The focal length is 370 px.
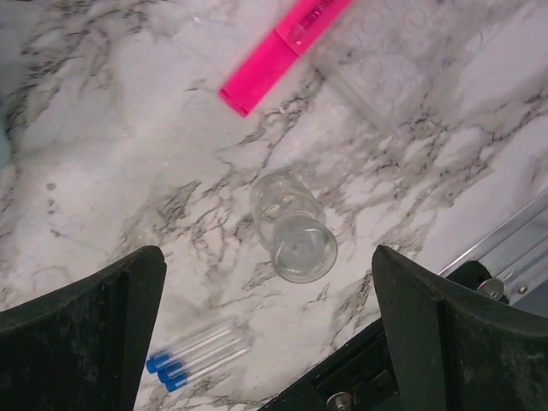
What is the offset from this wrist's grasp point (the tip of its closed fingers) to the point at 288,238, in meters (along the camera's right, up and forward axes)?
(0.011, 0.002, 0.053)

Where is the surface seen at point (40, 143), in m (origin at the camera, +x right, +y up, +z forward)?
(-0.156, 0.042, 0.249)

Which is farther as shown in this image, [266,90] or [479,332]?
[266,90]

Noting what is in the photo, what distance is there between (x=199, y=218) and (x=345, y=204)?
0.380ft

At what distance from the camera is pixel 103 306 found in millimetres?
99

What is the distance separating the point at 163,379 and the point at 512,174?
0.35 metres

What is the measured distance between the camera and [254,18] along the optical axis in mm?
241

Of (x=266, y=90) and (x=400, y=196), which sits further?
(x=400, y=196)

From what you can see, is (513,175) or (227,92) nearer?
(227,92)

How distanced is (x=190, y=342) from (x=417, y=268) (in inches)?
10.21

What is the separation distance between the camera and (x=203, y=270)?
30.1cm

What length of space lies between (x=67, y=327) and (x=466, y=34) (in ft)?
0.98

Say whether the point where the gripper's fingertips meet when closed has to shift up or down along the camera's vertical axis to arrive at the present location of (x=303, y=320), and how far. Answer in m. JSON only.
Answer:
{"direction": "down", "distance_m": 0.084}

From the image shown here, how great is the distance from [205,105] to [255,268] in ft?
0.44

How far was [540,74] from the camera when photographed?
0.28 metres

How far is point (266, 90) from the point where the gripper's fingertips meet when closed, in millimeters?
144

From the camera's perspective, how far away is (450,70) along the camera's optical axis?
271mm

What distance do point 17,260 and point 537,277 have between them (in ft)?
1.49

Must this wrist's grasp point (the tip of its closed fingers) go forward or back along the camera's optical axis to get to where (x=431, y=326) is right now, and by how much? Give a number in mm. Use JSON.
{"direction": "back", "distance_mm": 59}

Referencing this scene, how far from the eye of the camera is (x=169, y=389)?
32.4 cm

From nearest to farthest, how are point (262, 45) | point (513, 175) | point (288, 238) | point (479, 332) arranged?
point (479, 332)
point (288, 238)
point (262, 45)
point (513, 175)

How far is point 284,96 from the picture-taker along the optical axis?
0.26 m

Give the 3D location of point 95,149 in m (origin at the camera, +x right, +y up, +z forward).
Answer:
(-0.122, 0.038, 0.256)

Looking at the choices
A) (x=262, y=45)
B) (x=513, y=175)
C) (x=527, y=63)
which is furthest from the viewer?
(x=513, y=175)

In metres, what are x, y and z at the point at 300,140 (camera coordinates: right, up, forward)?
(0.020, 0.048, 0.274)

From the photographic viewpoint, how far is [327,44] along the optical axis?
0.828 feet

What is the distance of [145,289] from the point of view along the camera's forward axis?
0.13 metres
